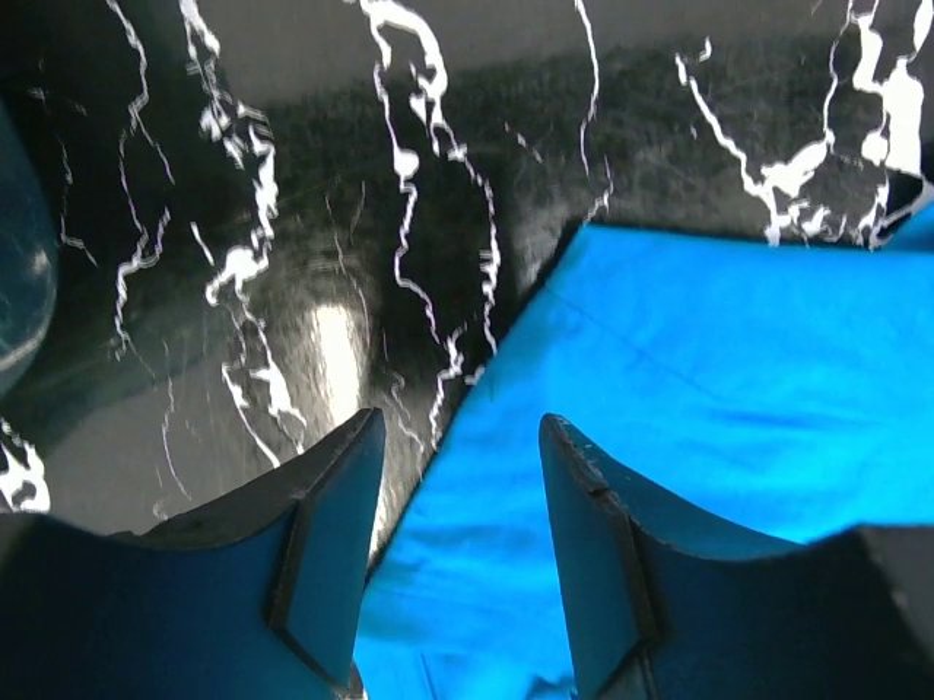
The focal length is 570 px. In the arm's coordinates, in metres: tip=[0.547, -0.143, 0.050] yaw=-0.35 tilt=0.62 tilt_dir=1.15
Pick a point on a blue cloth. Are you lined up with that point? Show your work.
Blue cloth: at (753, 375)
Going straight down, the gripper lands at: (458, 392)
Error right in the image ≈ 0.084 m
Error up in the image ≈ 0.011 m
Image right, in the arm's axes = (cos(yaw), sin(yaw)) = (cos(-0.35), sin(-0.35)) = (0.939, -0.343)
Image up, in the arm's axes = (-sin(yaw), cos(yaw)) = (0.343, 0.939)
Move = error right · image right + error up · image up = 0.084 · (0.939, -0.343) + 0.011 · (0.343, 0.939) = (0.083, -0.018) m
Target = tip + move = (0.547, -0.143) + (0.083, -0.018) = (0.630, -0.161) m
Length of the move = √(0.083² + (-0.018)²) = 0.085 m
Lined up (within 0.02 m)? 0.085 ≥ 0.02, so no
